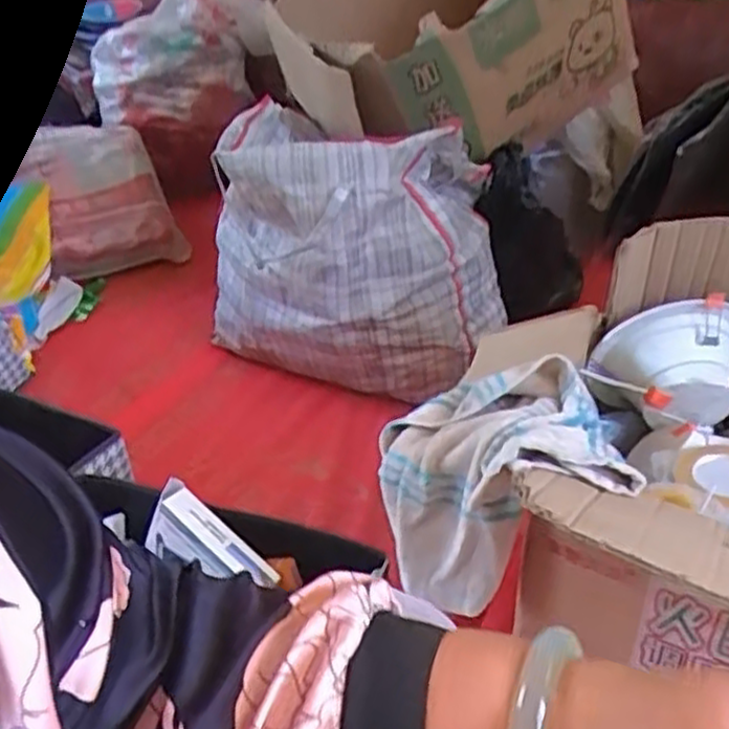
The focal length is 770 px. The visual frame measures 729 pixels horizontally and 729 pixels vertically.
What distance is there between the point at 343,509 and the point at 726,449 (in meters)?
0.607

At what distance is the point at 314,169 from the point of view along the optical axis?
120.2 cm

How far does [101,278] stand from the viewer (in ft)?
6.348

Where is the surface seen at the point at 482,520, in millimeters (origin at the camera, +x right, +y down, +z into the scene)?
(105, 139, 687)

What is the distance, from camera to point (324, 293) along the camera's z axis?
1.246 meters

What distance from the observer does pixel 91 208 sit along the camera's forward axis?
74.26 inches

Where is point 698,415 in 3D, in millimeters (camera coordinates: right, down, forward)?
(356, 54, 822)

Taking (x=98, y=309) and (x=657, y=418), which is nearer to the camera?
(x=657, y=418)

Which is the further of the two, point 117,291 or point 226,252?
point 117,291

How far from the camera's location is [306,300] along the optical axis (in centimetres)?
129.1

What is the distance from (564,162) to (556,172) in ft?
0.117

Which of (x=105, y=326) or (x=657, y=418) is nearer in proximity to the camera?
(x=657, y=418)

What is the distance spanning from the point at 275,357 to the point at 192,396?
233 millimetres

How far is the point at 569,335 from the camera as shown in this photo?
36.13 inches

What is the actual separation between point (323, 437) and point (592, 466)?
30.35 inches

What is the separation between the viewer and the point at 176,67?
238.7 centimetres

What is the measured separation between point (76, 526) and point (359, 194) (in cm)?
95.7

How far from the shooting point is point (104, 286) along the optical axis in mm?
1908

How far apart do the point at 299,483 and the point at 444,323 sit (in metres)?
0.361

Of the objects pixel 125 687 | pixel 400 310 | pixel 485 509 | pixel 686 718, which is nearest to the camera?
pixel 686 718

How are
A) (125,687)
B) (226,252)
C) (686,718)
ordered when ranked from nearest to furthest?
(686,718)
(125,687)
(226,252)

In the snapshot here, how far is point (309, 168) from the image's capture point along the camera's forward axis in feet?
3.950

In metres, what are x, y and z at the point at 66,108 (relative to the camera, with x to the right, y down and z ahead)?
(-1.013, -0.871, 2.619)
